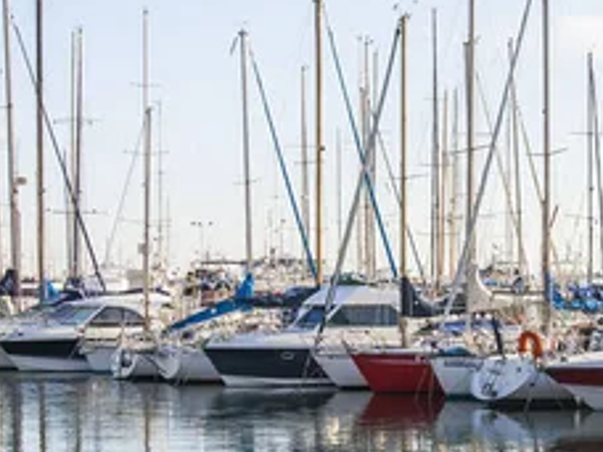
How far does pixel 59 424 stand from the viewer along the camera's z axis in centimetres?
3897

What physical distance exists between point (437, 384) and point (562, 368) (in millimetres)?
6577

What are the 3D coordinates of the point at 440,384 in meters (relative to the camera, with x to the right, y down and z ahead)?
(3.17, 3.63, 43.27)

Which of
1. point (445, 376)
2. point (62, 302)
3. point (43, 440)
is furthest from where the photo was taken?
point (62, 302)

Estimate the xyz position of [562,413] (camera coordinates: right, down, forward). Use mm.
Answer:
(5366, 3868, 38852)

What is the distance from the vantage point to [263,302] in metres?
54.3

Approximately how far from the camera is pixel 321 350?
46537mm

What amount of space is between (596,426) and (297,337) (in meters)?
13.8

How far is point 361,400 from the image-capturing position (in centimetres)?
4424

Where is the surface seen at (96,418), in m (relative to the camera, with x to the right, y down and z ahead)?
(-4.31, 4.07, 40.28)

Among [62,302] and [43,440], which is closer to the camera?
[43,440]

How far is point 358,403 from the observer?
142 ft

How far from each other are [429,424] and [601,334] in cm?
526

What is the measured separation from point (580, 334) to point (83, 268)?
33.8 metres

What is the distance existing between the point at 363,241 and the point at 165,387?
11.8 m

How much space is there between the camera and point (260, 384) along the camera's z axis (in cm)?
4860

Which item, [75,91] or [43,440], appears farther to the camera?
[75,91]

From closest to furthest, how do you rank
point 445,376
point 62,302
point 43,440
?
1. point 43,440
2. point 445,376
3. point 62,302

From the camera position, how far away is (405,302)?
1766 inches

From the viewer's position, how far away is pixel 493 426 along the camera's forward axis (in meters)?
36.3

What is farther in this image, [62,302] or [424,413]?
[62,302]

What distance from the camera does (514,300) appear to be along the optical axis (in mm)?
48341

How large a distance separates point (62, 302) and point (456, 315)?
17001 millimetres
